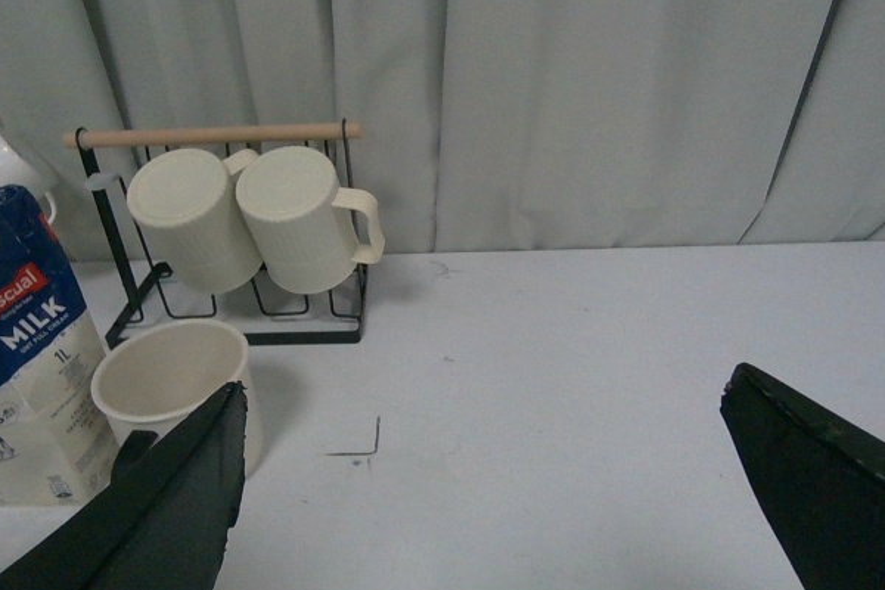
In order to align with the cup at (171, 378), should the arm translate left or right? Hmm, left.
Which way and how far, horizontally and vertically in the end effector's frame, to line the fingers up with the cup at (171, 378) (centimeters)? In the end effector's frame, pointing the fingers straight at the cup at (171, 378) calls for a shift of 18.0 centimeters to the left and 21.5 centimeters down.
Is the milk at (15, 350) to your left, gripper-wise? yes
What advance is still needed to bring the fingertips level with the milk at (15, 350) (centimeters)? 16.8 centimeters.
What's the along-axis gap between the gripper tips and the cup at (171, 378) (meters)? Looks like 0.238 meters.
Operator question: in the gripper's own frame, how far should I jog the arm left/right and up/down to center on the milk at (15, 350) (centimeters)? Go 22.2 centimeters to the left and 13.2 centimeters down.
